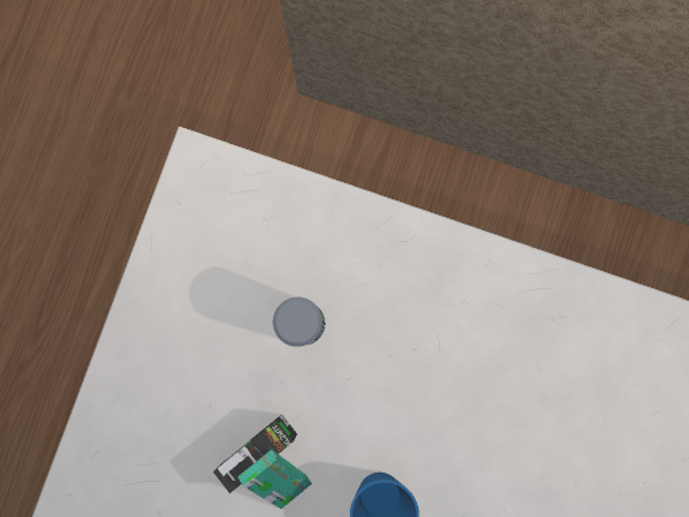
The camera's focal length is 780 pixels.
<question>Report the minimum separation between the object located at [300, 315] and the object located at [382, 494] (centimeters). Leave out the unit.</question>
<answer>16</answer>
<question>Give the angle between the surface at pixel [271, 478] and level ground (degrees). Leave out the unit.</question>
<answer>58</answer>
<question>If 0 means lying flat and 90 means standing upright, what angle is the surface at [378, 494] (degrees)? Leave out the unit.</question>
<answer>0</answer>
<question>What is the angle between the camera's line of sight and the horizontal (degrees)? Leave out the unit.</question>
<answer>84</answer>
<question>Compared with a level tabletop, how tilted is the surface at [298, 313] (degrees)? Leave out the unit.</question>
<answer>0</answer>
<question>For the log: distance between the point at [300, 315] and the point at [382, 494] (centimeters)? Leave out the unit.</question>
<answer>26</answer>
